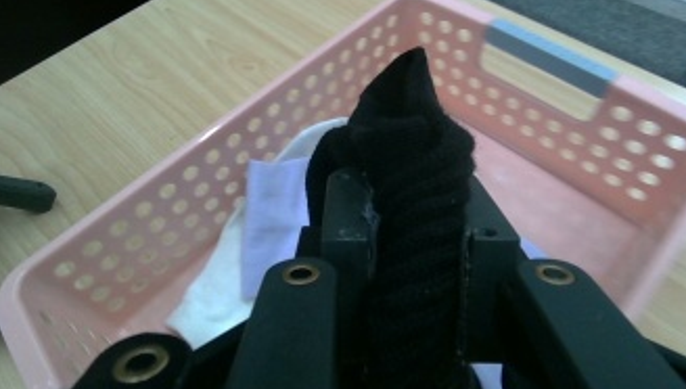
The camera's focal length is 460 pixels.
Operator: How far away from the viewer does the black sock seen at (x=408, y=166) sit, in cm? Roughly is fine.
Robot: roughly 9 centimeters
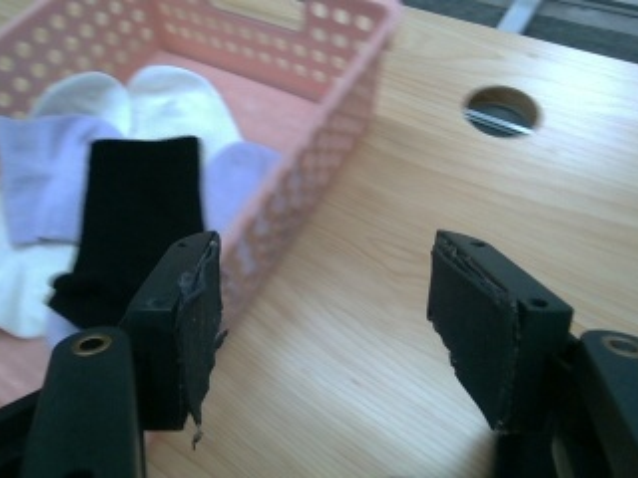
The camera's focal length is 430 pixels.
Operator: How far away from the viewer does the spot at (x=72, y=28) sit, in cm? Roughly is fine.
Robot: roughly 28 centimeters
